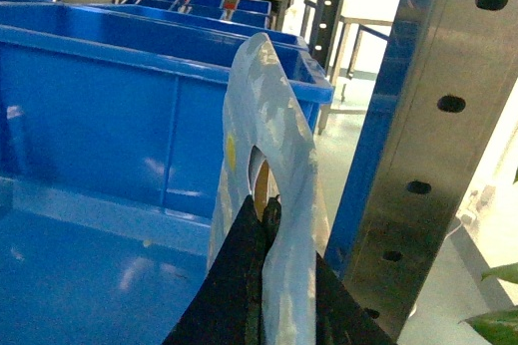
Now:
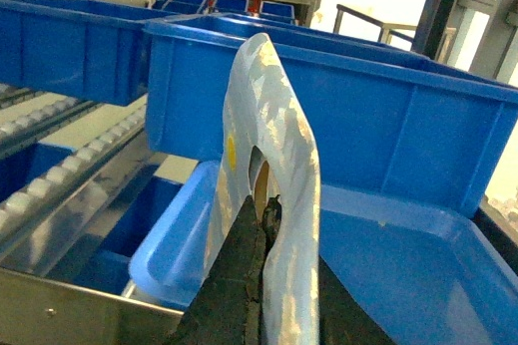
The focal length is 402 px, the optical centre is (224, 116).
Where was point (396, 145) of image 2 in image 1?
[155, 153]
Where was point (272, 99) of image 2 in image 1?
moved
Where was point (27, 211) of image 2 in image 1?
out of view
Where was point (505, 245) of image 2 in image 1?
hidden
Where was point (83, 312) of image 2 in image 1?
out of view
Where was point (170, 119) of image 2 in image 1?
out of view
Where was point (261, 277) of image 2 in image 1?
on the gripper
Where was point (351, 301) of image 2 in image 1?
on the gripper
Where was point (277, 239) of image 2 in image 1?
on the gripper
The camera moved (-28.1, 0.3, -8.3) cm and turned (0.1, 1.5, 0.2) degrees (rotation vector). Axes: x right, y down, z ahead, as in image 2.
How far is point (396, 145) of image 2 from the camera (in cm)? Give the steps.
Match in image 1: (155, 153)
Lens distortion: small
Corrected for the turn = (155, 153) rotated by (-0.1, -1.5, -0.2) degrees = (144, 154)
Shift in x = 144 − 396 = -252 px
Pixels from centre = 144 − 224 = -80 px
Depth = (focal length × move right − pixels from centre × move ahead) ÷ shift = (402 × (-28.1) − (-80) × (-8.3)) ÷ (-252) = (-11296.2 − 664) ÷ (-252) = -11960.2 ÷ (-252) = 47.5 cm
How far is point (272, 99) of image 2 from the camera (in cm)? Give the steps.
Match in image 1: it moved, so can't triangulate
Depth ≈ 9.5 cm
